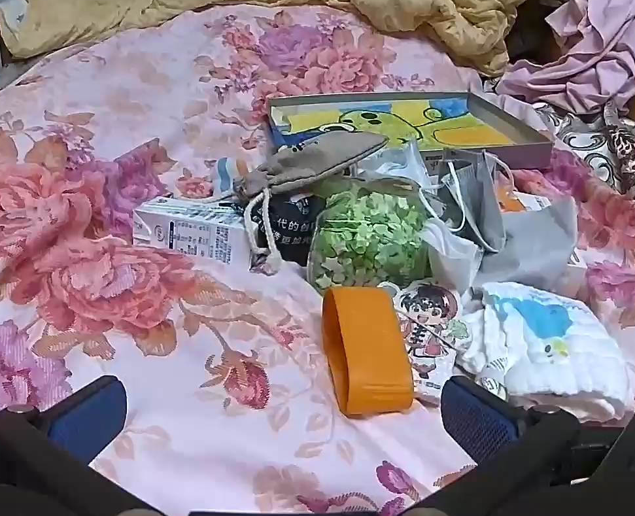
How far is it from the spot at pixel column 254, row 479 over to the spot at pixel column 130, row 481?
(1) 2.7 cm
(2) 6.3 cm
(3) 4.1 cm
2
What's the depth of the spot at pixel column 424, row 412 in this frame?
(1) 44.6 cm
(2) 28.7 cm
2
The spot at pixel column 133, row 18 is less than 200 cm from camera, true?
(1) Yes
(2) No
1
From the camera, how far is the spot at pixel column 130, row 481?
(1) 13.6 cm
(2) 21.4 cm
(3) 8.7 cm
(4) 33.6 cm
2
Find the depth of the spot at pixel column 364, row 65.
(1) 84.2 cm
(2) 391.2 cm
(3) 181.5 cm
1
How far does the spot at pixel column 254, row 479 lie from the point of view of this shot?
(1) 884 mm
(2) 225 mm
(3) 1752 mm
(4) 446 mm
2
